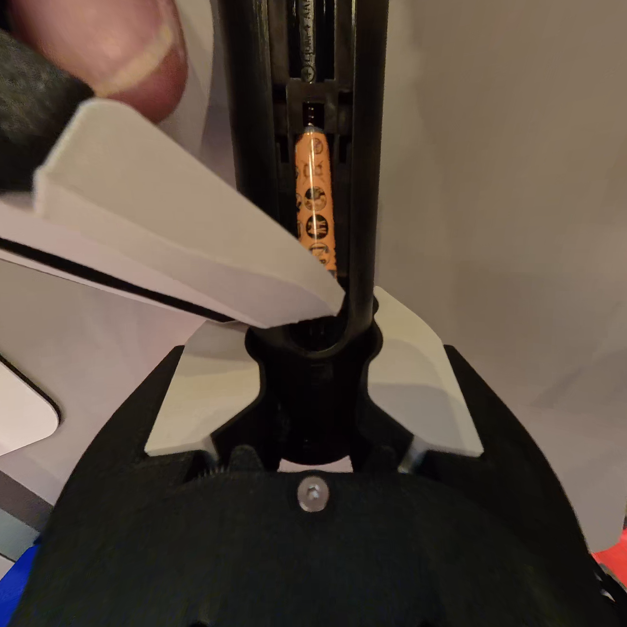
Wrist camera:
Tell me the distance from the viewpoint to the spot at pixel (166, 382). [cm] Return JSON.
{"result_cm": 7.6}

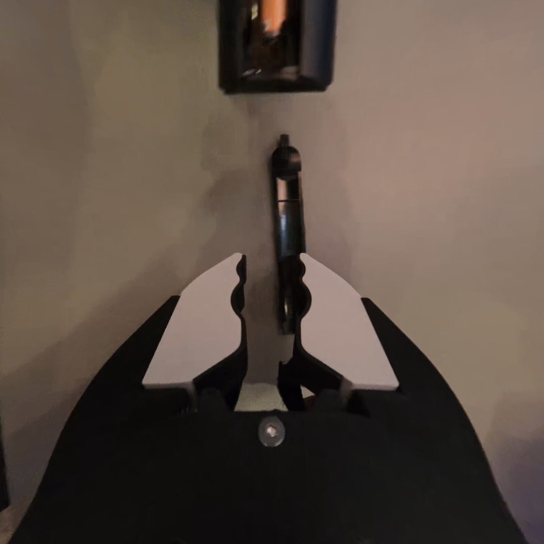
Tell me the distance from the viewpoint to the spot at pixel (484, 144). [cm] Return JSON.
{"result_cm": 15.9}

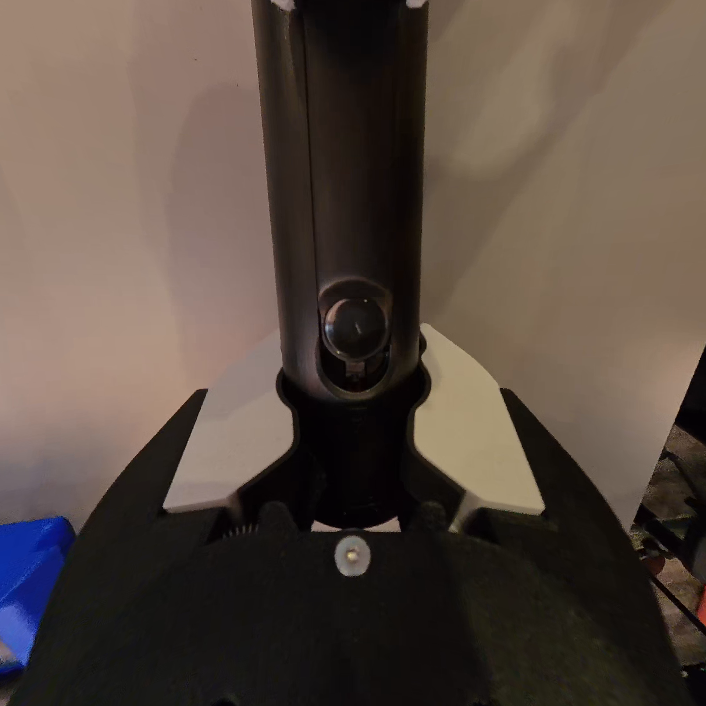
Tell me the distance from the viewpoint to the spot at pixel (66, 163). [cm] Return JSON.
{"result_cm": 11.6}

